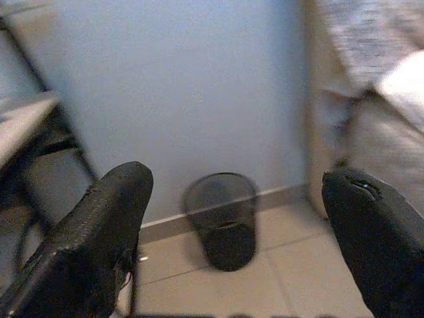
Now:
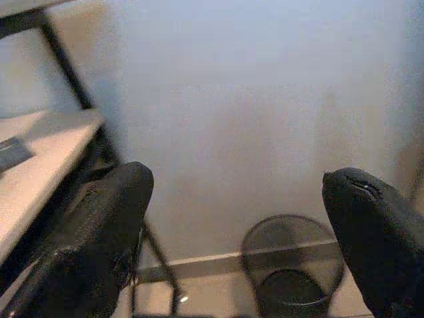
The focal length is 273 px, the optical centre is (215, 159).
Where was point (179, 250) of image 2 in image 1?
hidden
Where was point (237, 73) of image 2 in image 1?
[157, 61]
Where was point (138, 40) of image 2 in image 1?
[81, 38]
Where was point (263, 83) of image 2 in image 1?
[177, 67]
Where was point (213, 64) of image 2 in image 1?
[139, 54]
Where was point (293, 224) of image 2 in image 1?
[222, 183]
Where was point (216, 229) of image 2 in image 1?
[161, 193]
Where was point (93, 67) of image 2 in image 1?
[48, 59]
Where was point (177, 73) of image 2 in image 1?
[112, 62]
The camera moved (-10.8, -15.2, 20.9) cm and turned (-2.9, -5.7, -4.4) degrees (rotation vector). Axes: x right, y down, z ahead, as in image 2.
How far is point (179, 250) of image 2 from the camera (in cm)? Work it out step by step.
Match in image 1: hidden, so can't triangulate
Estimated depth ≈ 87.8 cm
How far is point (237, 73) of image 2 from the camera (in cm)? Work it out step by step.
Match in image 1: (157, 61)
Lens distortion: small
With the camera's turn undone = (157, 61) rotated by (2.9, 5.7, 4.4) degrees = (192, 44)
Parallax in x = 192 - 237 = -45 px
Pixels from centre = 192 - 215 = -23 px
Depth = (focal length · move right - pixels from centre · move ahead) / parallax = (273 · (-10.8) - (-23) · 20.9) / (-45) = (-2948.4 - (-480.7)) / (-45) = -2467.7 / (-45) = 54.8 cm
